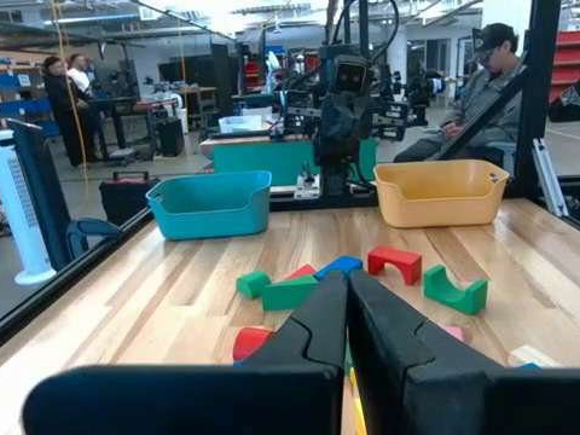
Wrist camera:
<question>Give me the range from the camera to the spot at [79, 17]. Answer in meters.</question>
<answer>4.286</answer>
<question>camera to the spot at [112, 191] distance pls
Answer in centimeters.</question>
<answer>329.8</answer>
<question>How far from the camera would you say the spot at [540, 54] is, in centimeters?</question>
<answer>65.7</answer>
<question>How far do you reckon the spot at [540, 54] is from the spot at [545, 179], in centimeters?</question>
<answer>21.8</answer>
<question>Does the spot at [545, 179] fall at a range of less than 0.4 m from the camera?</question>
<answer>No.</answer>
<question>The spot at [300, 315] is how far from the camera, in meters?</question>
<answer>0.075</answer>
